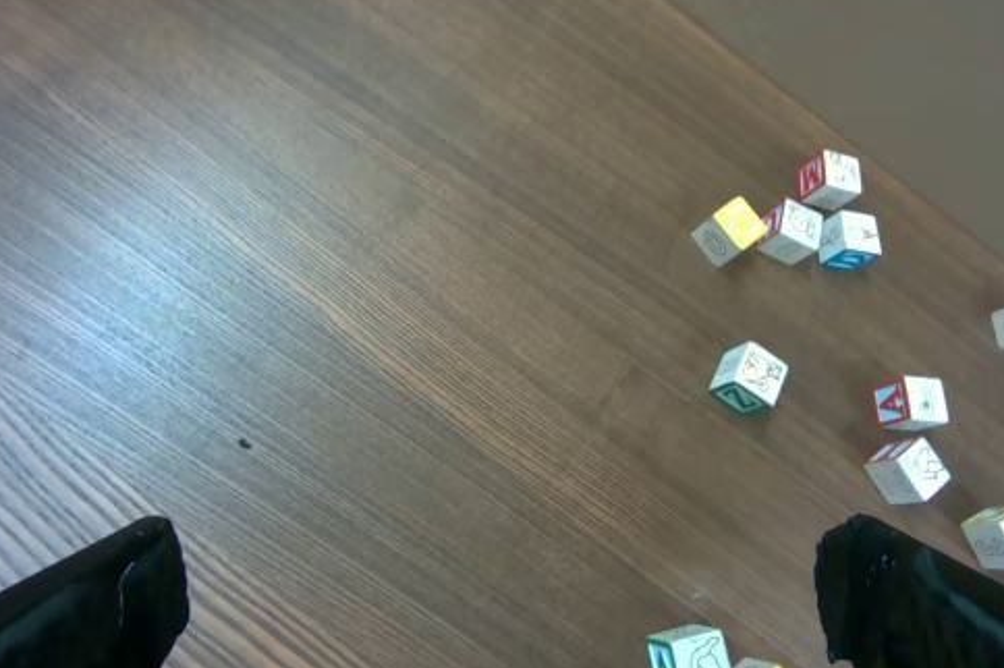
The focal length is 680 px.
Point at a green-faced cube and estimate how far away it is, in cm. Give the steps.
Position in the image: (754, 372)
Edge pixels: (734, 409), (764, 349)
Apparent size = √((764 - 734)² + (409 - 349)²) = 67 px
Actual size ≈ 4.1 cm
Depth = focal length × actual size / apparent size = 680 × 4.1 / 67 = 41.6 cm
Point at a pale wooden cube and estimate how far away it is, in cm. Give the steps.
Position in the image: (907, 469)
Edge pixels: (882, 490), (934, 453)
Apparent size = √((934 - 882)² + (490 - 453)²) = 64 px
Actual size ≈ 3.9 cm
Depth = focal length × actual size / apparent size = 680 × 3.9 / 64 = 41.4 cm
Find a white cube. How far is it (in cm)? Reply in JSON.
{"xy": [1002, 532], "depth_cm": 41.7}
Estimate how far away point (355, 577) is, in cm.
33.4
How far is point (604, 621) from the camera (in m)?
0.360
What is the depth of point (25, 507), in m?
0.306
